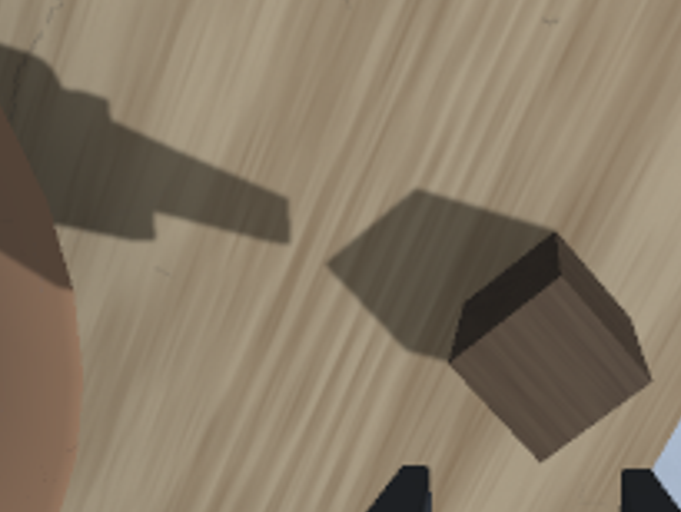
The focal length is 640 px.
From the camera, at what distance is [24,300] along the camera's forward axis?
15.7cm

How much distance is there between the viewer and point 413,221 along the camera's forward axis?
0.145m

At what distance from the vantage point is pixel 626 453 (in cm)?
15.0

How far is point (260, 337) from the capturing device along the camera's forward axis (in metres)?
0.166

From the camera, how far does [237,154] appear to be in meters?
0.152

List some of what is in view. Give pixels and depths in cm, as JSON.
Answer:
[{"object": "cube", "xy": [549, 347], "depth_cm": 11.7}]

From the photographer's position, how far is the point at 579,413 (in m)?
0.120
